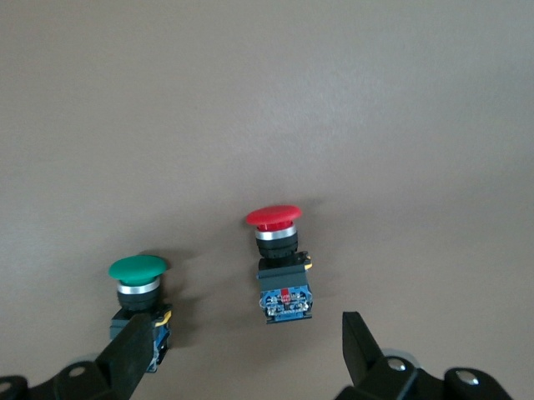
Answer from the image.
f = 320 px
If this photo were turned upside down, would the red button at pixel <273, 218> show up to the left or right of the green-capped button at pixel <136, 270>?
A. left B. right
A
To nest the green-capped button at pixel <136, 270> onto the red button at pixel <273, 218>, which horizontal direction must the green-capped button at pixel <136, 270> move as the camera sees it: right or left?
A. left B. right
B
